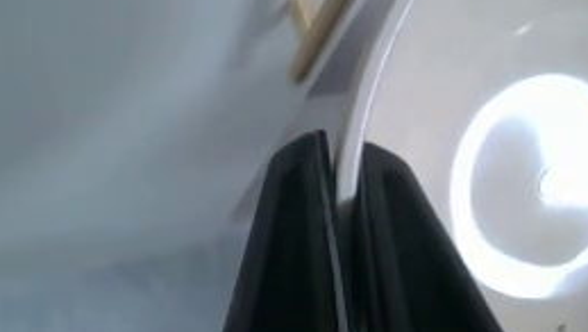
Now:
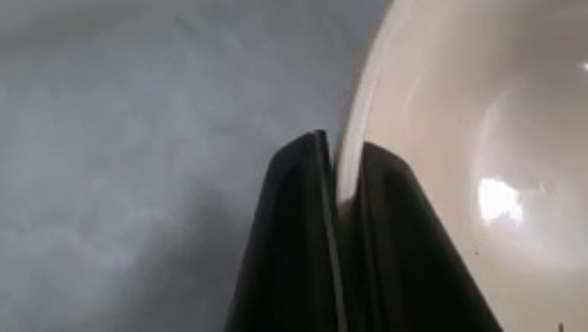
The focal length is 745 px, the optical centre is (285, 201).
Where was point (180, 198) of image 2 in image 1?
out of view
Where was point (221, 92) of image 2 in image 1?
[146, 321]
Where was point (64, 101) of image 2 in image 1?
[13, 318]
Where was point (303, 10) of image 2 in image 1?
[216, 263]
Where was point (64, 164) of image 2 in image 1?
out of view
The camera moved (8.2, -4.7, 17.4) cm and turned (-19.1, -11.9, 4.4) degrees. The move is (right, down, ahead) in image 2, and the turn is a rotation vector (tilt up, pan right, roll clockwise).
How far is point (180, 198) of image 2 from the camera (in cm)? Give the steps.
Same point in image 1: out of view, so can't triangulate
Depth ≈ 70.5 cm
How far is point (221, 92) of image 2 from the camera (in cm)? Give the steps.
Same point in image 1: (146, 321)
Lens distortion: small
With the camera's turn undone = (146, 321) rotated by (19.1, 11.9, -4.4) degrees = (303, 74)
Disparity in x = 303 - 221 = 82 px
Pixels from centre = 303 - 285 = 18 px
Depth = (focal length × move right - pixels from centre × move ahead) / disparity = (745 × 8.2 - 18 × 17.4) / 82 = (6109 - 313.2) / 82 = 5795.8 / 82 = 70.7 cm
